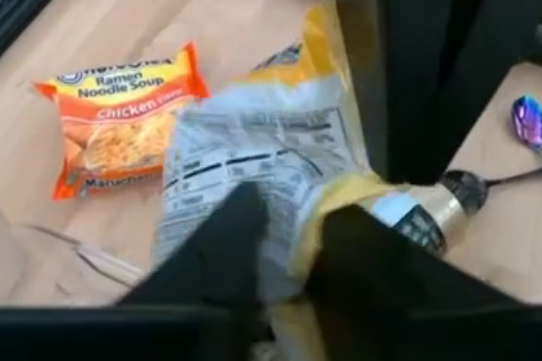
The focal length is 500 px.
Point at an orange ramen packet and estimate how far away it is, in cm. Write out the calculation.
Location: (120, 101)
Endpoints: (111, 68), (139, 180)
Size in pixels = sqrt((139 - 111)**2 + (180 - 68)**2) = 115 px
True size ~ 9.7 cm
Depth = focal length * true size / size in pixels = 500 * 9.7 / 115 = 42.2 cm
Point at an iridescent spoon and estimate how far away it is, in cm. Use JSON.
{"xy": [528, 118], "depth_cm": 41.7}
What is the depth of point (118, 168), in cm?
37.9
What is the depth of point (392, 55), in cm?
8.1
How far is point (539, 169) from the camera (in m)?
0.40
